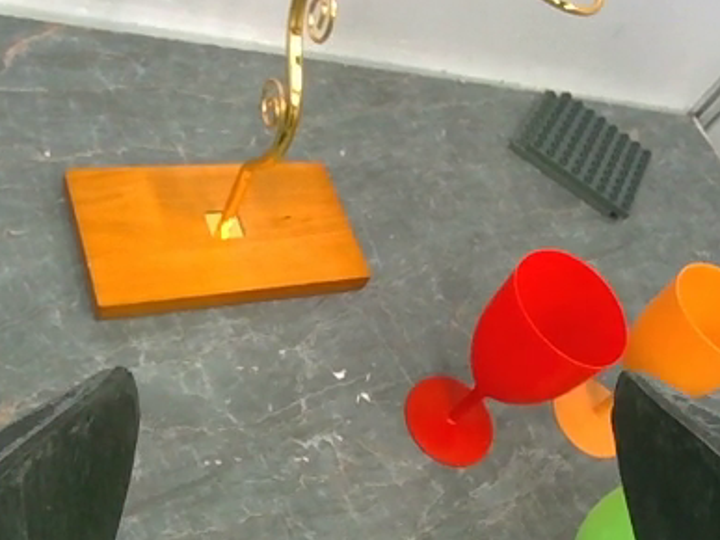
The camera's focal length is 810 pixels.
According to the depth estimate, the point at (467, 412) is twenty-four inches from the camera.
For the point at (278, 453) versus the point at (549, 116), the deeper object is the point at (549, 116).
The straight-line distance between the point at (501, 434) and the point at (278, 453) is seven inches.
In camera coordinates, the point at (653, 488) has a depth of five inches.
